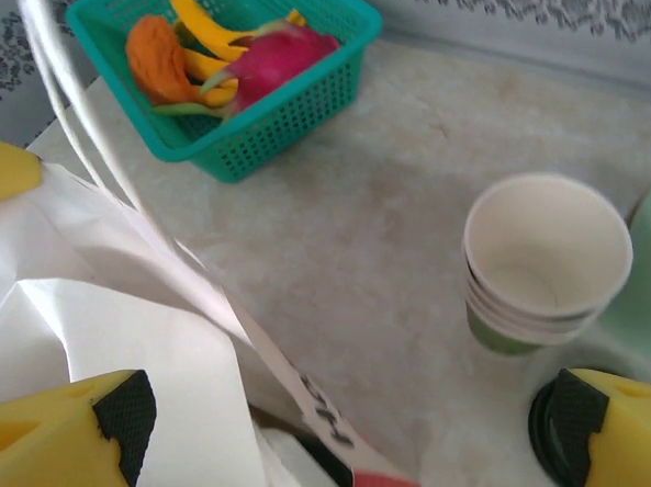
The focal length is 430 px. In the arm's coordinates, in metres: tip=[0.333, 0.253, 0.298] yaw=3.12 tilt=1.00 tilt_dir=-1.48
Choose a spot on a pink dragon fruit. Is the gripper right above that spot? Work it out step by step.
Pink dragon fruit: pixel (275, 54)
Going straight down, the gripper lands at: (414, 460)
Error right in the image ≈ -0.108 m
Error up in the image ≈ 0.361 m
Image right, in the arm's axes = (cos(yaw), sin(yaw)) = (cos(3.12), sin(3.12)) = (-1.000, 0.022)
Image up, in the arm's axes = (-sin(yaw), cos(yaw)) = (-0.022, -1.000)
Move = error right × image right + error up × image up = -0.108 × (-1.000, 0.022) + 0.361 × (-0.022, -1.000) = (0.100, -0.363) m
Target = tip + move = (0.333, 0.253) + (0.100, -0.363) = (0.433, -0.110) m
Length of the move = √(0.100² + (-0.363)²) = 0.377 m
Lined up (within 0.02 m)? 0.377 ≥ 0.02, so no
